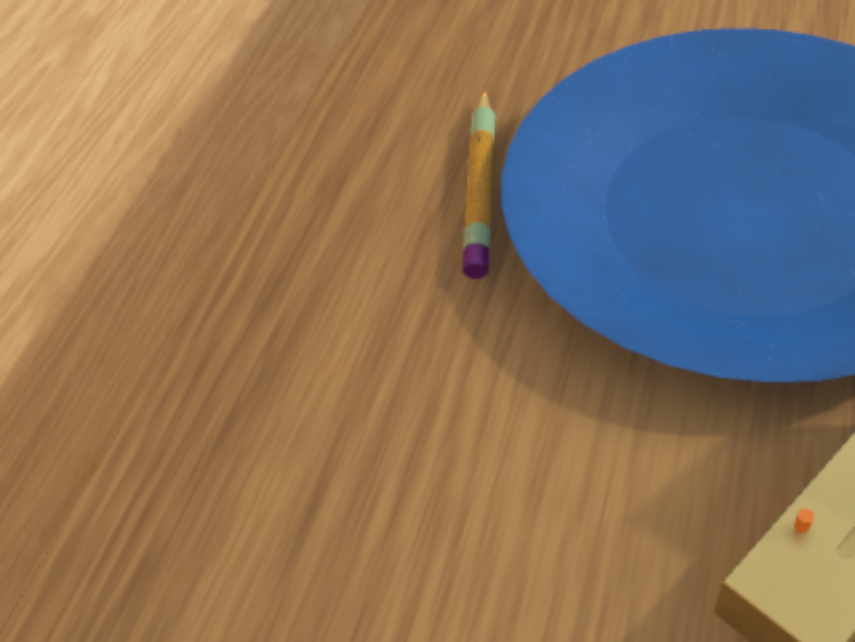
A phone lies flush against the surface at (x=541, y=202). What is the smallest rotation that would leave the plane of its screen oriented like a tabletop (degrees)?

26 deg.

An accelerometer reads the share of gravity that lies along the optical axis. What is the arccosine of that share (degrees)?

40 deg.

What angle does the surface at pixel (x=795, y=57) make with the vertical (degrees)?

64 deg.

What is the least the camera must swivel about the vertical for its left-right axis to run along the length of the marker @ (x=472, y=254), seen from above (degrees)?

86 deg.

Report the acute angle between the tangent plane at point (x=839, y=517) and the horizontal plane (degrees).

0 deg.

